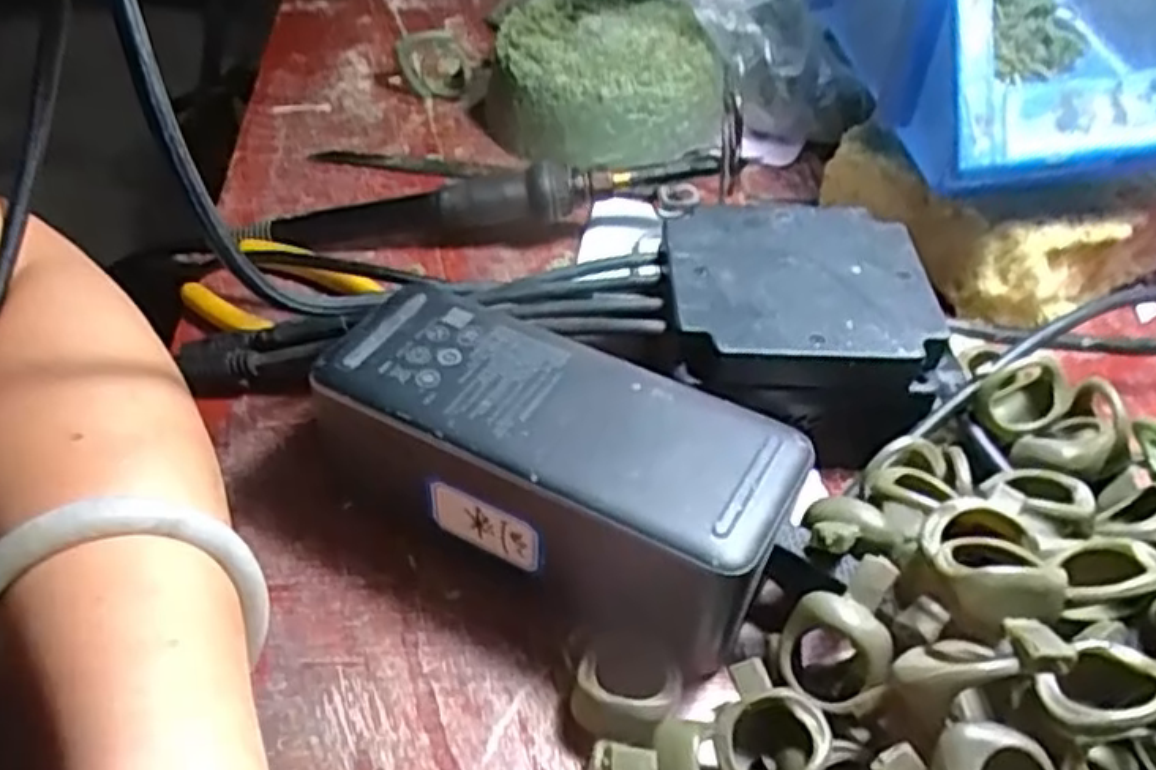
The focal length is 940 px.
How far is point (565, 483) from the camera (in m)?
0.238
